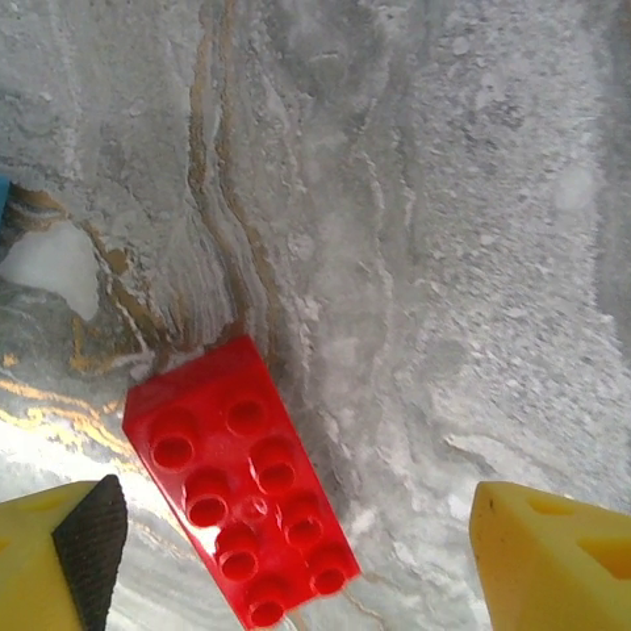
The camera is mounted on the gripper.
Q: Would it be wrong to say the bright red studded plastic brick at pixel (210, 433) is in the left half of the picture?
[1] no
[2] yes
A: [1] no
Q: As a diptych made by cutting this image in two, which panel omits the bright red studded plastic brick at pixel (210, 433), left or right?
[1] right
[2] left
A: [1] right
